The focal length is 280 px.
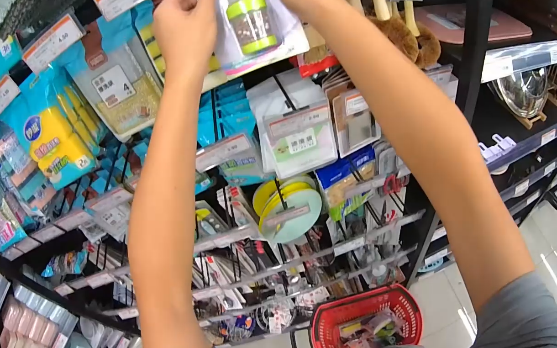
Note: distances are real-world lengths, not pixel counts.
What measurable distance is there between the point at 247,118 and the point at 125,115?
22.7 centimetres

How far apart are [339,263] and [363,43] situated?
129.8cm

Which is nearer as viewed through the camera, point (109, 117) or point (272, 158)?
point (109, 117)

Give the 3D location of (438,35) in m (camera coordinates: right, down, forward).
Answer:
(0.316, -0.284, 0.447)

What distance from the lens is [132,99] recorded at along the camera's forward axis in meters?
0.412

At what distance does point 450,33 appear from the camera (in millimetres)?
452

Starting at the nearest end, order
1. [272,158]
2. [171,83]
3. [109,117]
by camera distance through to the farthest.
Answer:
[171,83] < [109,117] < [272,158]

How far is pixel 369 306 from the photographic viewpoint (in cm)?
115.2

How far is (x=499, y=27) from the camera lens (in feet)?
1.407

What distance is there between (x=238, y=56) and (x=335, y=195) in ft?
1.526

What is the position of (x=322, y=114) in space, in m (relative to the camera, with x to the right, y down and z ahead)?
(0.066, -0.091, 0.422)

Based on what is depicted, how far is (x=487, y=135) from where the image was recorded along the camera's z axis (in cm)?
66.1

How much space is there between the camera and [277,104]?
49.7cm

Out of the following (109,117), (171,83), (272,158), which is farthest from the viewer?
(272,158)

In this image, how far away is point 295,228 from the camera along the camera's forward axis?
0.731 meters

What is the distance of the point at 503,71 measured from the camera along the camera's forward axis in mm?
366

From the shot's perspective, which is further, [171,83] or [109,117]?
[109,117]

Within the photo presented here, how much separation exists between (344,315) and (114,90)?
1315mm

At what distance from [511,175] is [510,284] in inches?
37.62

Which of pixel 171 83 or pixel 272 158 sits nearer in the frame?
pixel 171 83

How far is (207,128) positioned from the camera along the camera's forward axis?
1.832 feet

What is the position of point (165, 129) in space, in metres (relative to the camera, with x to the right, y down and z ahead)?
(-0.109, -0.042, 0.251)

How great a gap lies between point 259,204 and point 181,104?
485 mm
